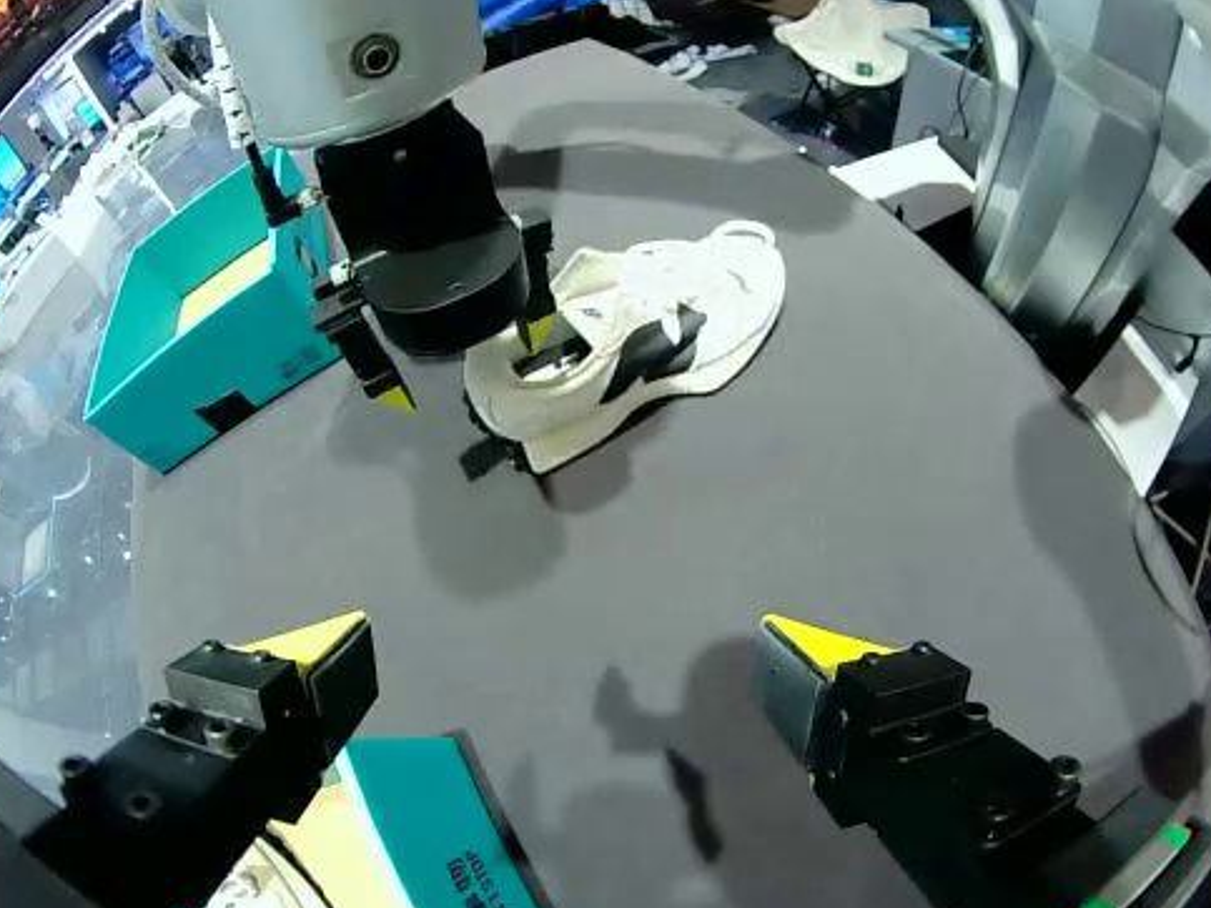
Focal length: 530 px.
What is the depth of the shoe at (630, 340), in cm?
41.2
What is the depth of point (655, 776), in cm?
29.4
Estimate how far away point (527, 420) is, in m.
0.37
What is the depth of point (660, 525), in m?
0.38
